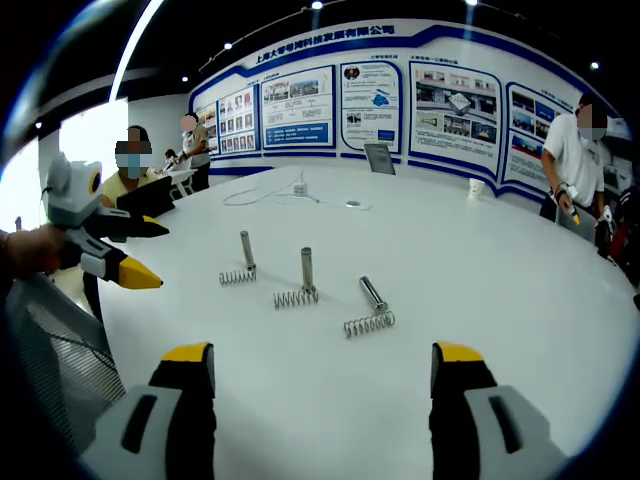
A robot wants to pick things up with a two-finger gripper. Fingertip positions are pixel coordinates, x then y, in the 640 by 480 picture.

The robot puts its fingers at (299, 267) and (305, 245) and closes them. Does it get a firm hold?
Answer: No

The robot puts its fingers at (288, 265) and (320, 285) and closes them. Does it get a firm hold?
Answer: Yes

